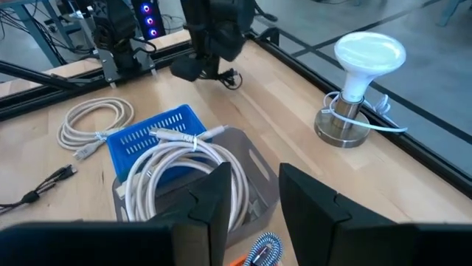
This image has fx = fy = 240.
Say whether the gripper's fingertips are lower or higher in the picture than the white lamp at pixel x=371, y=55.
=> lower
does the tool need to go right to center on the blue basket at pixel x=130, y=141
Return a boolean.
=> false
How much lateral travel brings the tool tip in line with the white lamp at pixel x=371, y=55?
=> right 17.9 cm
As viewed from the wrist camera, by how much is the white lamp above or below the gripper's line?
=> up 3.9 cm
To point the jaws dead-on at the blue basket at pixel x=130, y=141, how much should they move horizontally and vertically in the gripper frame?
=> left 20.0 cm / down 11.2 cm
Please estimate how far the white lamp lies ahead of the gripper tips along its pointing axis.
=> 25.3 cm
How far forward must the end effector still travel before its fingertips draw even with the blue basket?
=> 30.2 cm
